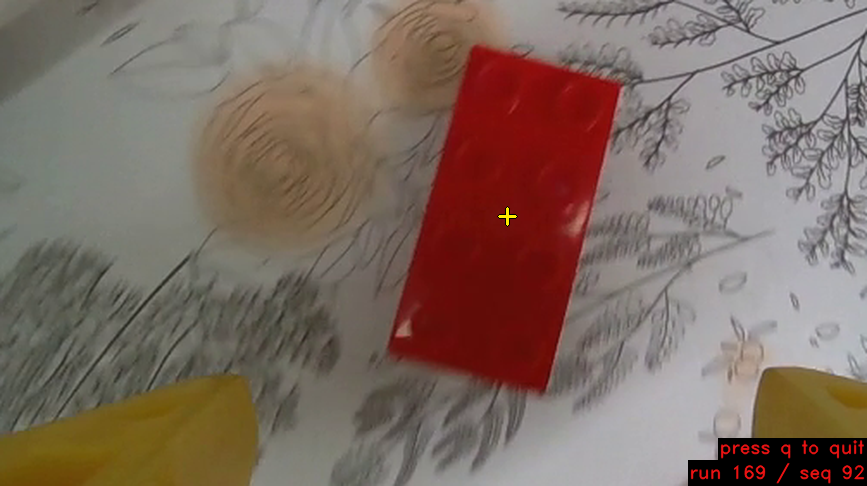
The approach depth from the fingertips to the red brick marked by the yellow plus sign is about 4.3 centimeters.
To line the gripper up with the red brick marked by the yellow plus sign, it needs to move 0.1 centimeters right.
